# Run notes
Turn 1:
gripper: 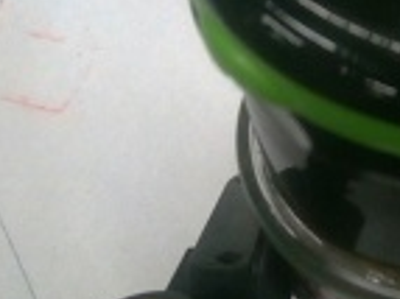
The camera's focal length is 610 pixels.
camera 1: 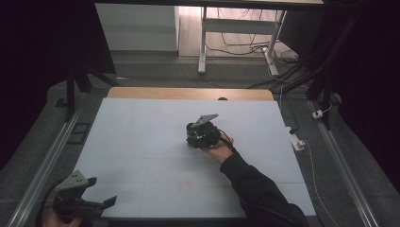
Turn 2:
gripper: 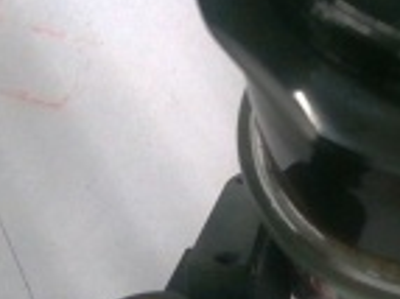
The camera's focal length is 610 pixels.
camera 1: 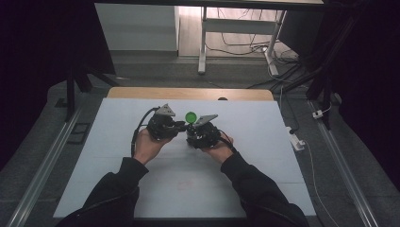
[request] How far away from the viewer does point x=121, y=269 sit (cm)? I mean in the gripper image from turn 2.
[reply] Looks like 14.6 centimetres.
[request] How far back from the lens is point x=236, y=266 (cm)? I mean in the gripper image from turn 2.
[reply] The depth is 7.1 centimetres.
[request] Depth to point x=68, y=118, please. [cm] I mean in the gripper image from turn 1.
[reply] 17.4 centimetres or so.
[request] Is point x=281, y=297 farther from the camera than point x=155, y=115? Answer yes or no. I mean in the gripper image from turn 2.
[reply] No
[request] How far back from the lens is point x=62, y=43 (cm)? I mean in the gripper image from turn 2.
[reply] I'd say 18.6 centimetres.
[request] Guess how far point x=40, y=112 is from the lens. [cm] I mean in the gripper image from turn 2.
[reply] 17.4 centimetres.
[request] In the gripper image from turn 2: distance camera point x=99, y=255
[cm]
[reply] Approximately 14.9 centimetres.
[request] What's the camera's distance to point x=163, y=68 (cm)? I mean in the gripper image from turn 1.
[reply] That's 17.7 centimetres.
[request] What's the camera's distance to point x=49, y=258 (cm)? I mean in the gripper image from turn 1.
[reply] Estimated at 15.3 centimetres.
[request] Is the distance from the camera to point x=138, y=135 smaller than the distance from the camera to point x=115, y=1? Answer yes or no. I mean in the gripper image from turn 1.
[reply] Yes
